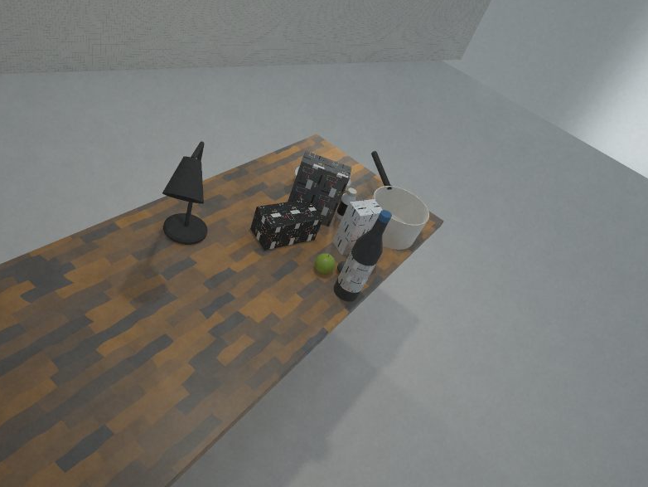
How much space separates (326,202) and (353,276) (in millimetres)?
321

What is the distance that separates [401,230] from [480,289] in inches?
53.86

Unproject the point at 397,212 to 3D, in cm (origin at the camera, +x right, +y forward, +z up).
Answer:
(26.6, 172.3, 11.1)

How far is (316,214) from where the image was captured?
56.99 inches

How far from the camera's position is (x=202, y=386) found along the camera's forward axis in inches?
40.66

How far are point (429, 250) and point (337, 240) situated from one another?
1452mm

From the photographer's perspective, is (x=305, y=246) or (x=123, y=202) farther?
(x=123, y=202)

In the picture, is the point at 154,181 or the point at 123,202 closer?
the point at 123,202

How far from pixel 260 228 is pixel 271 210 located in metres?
0.062

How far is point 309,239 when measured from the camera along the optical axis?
4.861 feet

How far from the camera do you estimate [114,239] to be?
1.250 metres

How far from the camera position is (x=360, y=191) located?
178.3cm

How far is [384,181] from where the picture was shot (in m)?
1.667

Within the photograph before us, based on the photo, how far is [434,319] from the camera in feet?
7.897

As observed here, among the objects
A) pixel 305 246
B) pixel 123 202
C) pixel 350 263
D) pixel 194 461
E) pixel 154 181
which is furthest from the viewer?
pixel 154 181

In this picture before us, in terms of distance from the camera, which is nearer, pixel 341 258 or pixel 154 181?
pixel 341 258

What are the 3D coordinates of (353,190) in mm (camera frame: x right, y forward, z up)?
(98, 1572, 176)

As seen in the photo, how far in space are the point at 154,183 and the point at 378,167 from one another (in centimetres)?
133.4

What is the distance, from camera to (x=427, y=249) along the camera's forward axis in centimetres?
282.1

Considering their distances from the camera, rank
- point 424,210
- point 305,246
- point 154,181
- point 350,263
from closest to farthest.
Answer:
point 350,263 < point 305,246 < point 424,210 < point 154,181

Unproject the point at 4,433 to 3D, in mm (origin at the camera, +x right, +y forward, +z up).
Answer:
(-572, 851, -340)

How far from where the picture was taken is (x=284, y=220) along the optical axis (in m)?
1.380

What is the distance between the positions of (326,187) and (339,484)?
1031 millimetres
